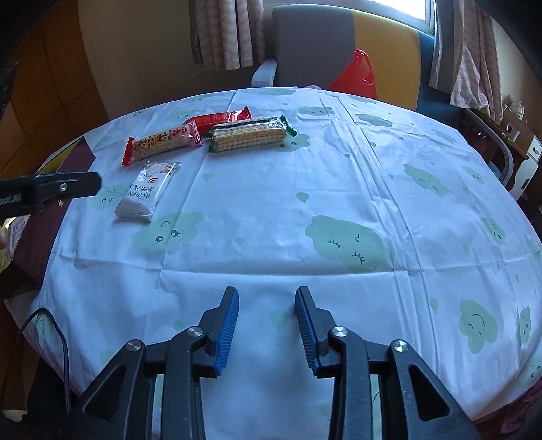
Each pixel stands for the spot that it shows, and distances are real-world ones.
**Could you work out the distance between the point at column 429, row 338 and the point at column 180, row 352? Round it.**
15 cm.

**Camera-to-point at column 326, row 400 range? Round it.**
9 cm.

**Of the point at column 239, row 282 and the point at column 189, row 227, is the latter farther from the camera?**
Yes.

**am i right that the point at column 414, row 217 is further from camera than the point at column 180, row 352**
Yes.

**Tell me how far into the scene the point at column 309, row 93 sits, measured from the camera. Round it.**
35 cm.

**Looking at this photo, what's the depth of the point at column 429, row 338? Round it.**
10 cm.

